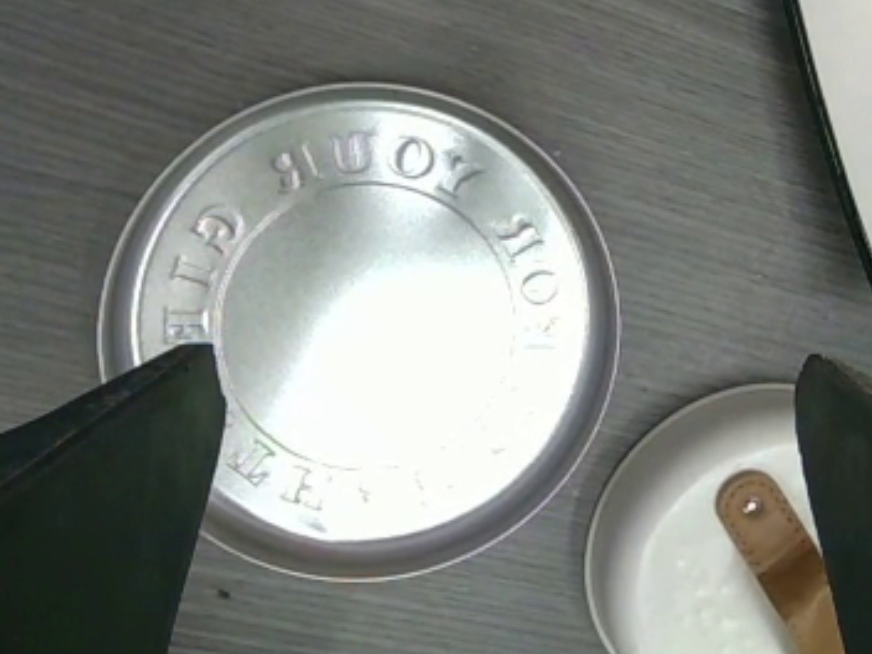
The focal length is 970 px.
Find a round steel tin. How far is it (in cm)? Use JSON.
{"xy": [390, 268], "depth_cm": 27.0}
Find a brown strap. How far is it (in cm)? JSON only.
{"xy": [759, 516], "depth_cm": 27.5}
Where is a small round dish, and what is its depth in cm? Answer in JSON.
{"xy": [682, 615], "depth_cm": 27.8}
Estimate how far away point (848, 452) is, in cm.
12.5
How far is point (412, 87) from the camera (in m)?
0.260
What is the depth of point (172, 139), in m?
0.254
